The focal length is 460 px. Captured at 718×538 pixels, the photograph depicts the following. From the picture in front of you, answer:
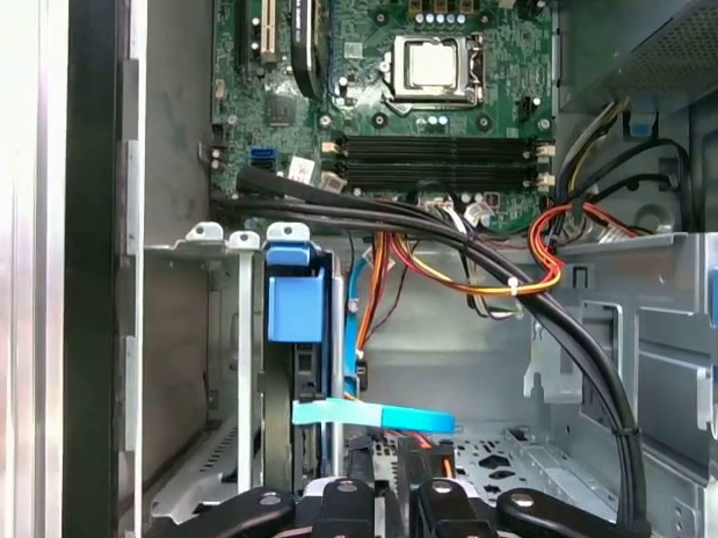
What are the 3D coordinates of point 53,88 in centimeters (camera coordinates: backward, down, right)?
(-34.8, -13.8, -23.3)

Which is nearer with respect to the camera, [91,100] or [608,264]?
[91,100]

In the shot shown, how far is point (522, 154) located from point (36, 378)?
0.397 meters

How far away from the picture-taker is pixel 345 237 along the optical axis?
330mm

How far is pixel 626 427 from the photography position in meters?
0.208

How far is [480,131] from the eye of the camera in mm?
333

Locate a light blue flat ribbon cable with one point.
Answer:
[370,416]

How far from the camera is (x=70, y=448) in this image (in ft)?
0.555

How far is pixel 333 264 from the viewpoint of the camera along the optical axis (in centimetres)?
20.2

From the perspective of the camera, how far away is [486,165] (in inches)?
12.89

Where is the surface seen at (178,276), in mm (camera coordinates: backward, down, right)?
(-278, 5, -110)

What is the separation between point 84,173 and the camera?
17.1cm

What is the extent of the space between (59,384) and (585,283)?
1.250 ft

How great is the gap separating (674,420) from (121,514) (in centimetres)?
23.6

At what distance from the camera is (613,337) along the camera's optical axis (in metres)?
0.266

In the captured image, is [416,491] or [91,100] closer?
[416,491]

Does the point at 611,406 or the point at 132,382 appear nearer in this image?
the point at 132,382

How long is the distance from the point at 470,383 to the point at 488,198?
138mm
